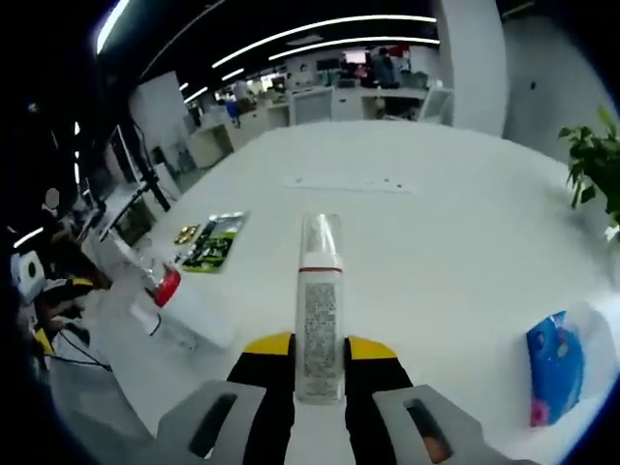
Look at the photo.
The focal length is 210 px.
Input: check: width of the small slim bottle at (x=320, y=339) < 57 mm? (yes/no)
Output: Yes.
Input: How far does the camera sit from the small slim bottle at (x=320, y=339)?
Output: Depth: 99 mm.
